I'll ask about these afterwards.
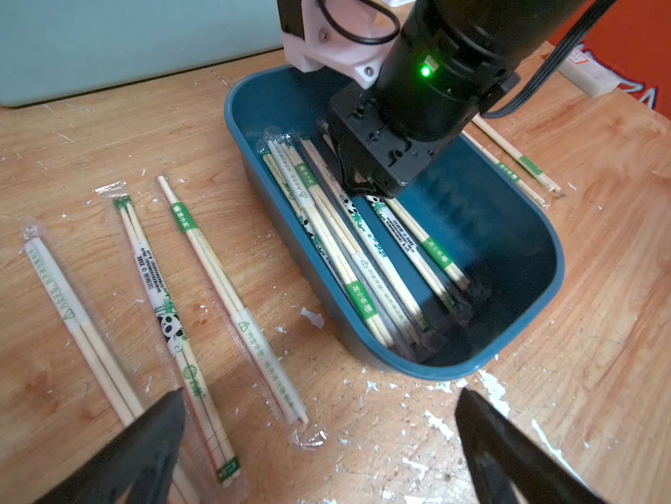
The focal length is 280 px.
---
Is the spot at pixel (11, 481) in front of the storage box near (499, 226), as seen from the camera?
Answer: yes
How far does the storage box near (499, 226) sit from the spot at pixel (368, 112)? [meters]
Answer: Roughly 0.137 m in a straight line.
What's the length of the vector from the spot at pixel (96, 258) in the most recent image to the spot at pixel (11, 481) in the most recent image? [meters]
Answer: 0.118 m or so.
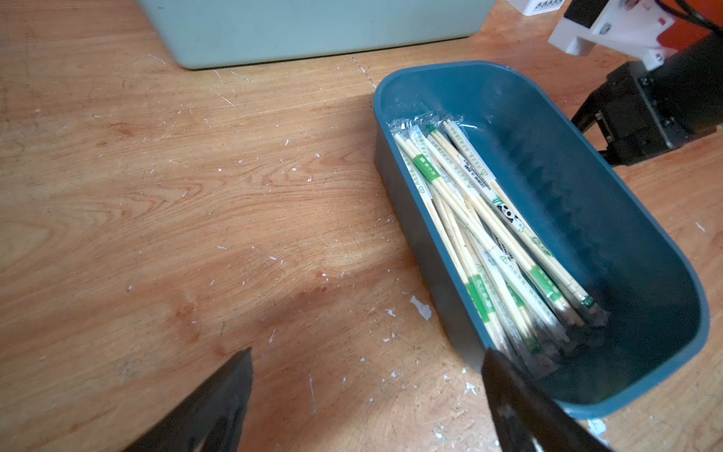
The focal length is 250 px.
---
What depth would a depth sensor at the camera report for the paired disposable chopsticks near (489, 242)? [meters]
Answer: The paired disposable chopsticks near (489, 242) sit about 0.208 m away.
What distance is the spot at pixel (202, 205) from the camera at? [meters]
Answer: Around 0.206 m.
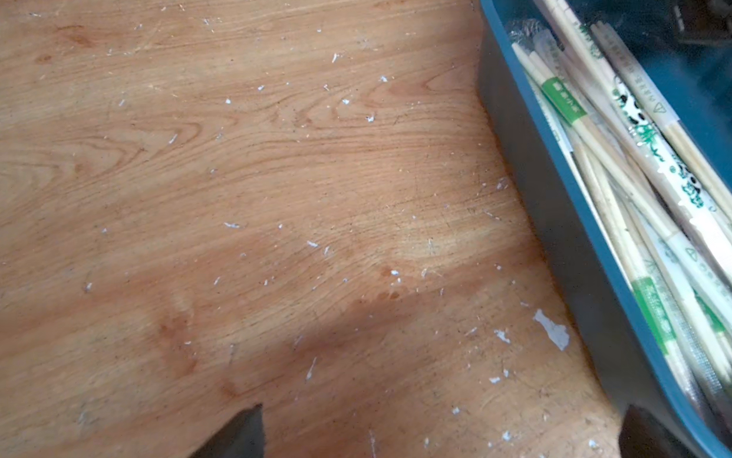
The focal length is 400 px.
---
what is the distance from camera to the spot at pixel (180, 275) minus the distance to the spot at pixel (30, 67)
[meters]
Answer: Estimated -0.048 m.
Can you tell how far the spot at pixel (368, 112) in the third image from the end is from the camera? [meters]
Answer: Somewhere near 0.178 m.
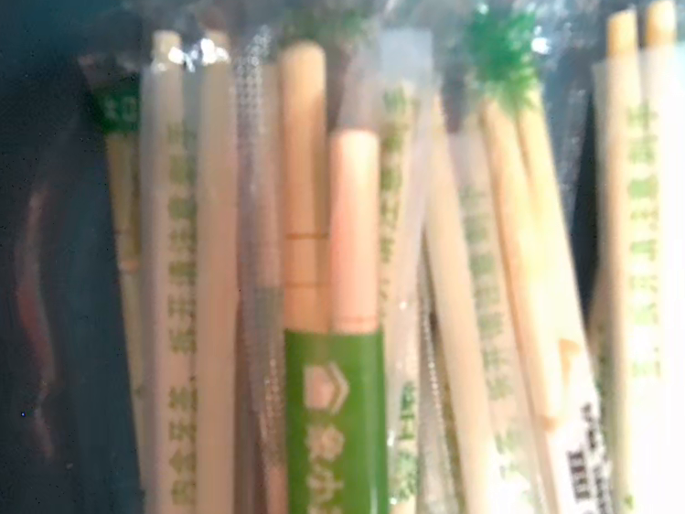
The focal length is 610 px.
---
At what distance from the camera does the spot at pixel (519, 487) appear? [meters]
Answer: Somewhere near 0.092 m.
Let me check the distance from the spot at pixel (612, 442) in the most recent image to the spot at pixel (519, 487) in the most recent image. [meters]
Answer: ~0.017 m
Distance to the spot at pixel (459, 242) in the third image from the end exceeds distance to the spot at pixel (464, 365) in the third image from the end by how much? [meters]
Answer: Close to 0.030 m.
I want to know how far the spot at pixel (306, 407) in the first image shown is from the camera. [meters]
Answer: 0.179 m.
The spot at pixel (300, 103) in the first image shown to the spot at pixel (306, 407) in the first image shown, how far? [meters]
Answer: Looks like 0.235 m.
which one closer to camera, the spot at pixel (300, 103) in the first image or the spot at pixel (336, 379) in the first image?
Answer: That's the spot at pixel (336, 379) in the first image.
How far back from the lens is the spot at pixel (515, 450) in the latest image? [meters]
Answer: Close to 0.092 m.
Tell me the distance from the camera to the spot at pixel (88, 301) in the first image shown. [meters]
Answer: 0.178 m, roughly.
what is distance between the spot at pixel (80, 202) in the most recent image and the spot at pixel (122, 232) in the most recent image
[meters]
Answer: 0.009 m
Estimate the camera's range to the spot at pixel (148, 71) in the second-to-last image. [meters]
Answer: Roughly 0.241 m from the viewpoint.
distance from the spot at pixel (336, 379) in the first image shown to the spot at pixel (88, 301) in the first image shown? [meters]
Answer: Around 0.172 m, point to point.
